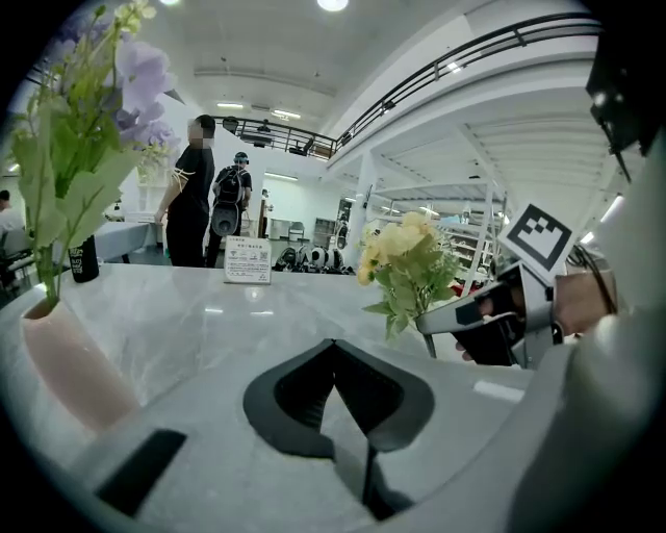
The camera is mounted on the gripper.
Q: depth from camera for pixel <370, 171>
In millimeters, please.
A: 2605 mm.
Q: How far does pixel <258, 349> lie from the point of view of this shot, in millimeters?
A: 192 mm.
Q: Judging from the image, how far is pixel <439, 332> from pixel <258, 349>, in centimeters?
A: 22.9 cm.
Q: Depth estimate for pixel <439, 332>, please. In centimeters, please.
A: 14.2 cm.
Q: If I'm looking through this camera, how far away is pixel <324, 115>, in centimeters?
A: 527.5 cm.
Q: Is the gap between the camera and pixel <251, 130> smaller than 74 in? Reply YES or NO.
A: NO.
